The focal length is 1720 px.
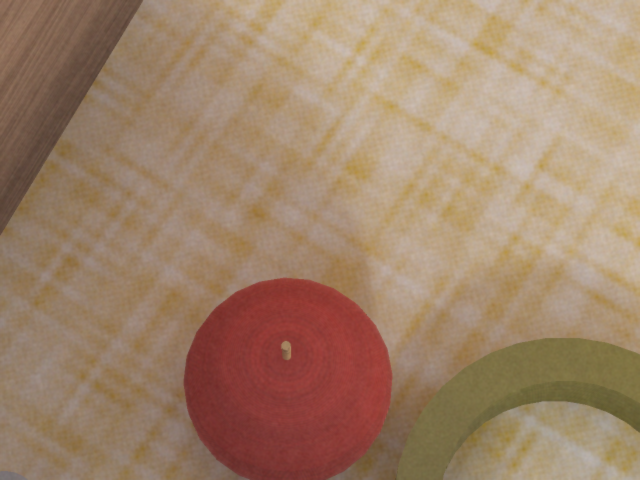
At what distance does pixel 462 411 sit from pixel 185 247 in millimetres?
107

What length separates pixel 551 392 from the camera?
522 mm

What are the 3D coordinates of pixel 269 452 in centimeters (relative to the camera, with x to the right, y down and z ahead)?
(-1.4, 5.9, 48.0)

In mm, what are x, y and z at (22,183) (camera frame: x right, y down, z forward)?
(-95, -18, 547)

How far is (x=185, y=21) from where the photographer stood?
1.889ft

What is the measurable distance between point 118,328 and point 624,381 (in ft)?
0.516

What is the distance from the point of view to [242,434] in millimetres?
480

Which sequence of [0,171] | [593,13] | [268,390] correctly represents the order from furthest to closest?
[593,13], [0,171], [268,390]

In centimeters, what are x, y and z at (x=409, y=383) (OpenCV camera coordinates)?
(2.8, 4.5, 53.4)

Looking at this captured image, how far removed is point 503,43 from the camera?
0.573 metres

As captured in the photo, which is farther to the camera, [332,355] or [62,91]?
[62,91]

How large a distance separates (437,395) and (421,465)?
0.85 inches

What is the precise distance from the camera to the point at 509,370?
510 millimetres

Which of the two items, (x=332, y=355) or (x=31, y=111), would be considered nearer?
(x=332, y=355)

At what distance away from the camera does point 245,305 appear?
19.27 inches

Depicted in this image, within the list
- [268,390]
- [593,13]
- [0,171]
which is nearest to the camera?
[268,390]

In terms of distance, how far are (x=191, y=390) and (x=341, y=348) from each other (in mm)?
46

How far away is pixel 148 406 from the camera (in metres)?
0.531

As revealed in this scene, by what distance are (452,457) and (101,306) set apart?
4.72 inches

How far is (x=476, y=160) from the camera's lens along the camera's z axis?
559mm

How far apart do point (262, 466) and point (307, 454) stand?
0.014 metres

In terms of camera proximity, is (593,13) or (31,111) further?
(593,13)

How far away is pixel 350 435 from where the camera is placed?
0.484 m
